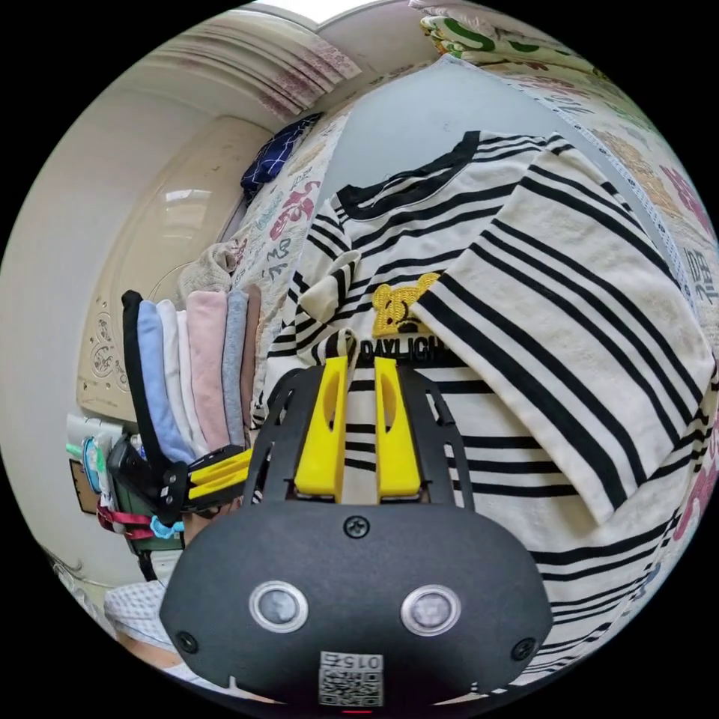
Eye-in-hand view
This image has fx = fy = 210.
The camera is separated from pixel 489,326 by 5.0 inches.
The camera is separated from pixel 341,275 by 8.2 inches.
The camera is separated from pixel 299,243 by 14.1 inches.
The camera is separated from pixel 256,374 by 14.8 inches.
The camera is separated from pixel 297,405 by 3.4 inches.
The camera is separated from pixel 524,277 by 4.5 inches.
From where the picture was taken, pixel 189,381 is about 11.6 inches away.
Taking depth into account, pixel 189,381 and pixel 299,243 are 12.8 inches apart.
